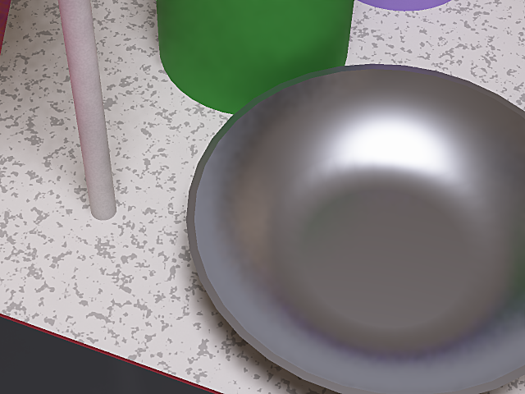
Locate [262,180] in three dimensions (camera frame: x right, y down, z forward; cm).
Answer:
(0.0, -0.7, 45.5)

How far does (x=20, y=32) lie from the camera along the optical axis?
517 millimetres

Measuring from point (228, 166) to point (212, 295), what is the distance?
65 mm

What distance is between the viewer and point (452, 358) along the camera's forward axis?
0.413m

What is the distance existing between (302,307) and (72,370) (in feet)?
0.288

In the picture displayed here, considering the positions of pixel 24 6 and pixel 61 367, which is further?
pixel 24 6

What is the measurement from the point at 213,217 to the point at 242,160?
0.031 metres

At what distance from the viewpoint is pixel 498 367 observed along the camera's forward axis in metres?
0.398

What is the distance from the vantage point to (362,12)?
53.1cm

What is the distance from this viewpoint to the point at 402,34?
0.523 metres

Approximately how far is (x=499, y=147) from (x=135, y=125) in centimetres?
15.1

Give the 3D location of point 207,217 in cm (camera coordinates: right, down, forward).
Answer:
(-2.0, 0.8, 42.9)

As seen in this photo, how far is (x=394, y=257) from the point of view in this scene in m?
0.445

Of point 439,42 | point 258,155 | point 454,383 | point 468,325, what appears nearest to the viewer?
point 454,383

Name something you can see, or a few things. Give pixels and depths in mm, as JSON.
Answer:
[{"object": "bowl", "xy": [370, 230], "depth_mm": 452}]

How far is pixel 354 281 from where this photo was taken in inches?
17.22

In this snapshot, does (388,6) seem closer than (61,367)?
No

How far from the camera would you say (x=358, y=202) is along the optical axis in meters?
0.460
